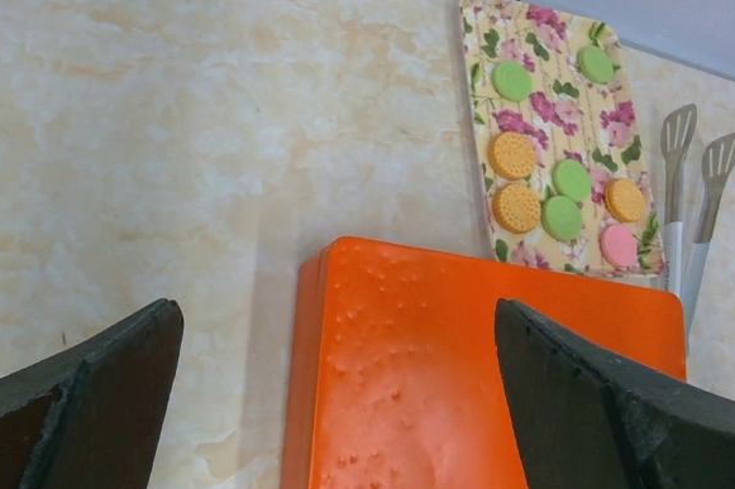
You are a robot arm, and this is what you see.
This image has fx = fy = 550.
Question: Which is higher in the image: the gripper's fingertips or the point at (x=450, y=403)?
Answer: The gripper's fingertips.

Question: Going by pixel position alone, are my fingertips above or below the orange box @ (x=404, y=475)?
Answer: Above.

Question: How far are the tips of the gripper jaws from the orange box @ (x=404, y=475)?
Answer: Approx. 24.1 centimetres.

